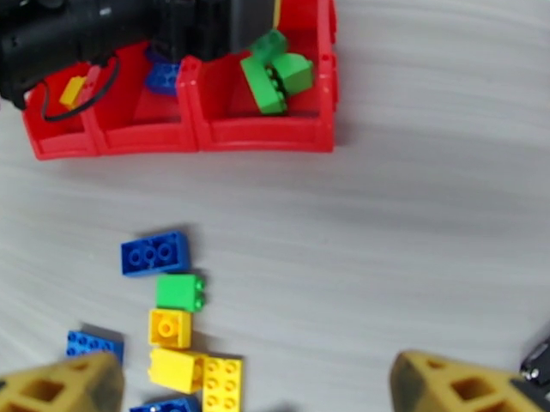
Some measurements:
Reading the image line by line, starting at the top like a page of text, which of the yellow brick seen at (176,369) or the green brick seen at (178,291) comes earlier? the green brick
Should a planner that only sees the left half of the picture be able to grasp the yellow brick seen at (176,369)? yes
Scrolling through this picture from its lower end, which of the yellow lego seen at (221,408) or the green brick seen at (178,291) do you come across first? the yellow lego
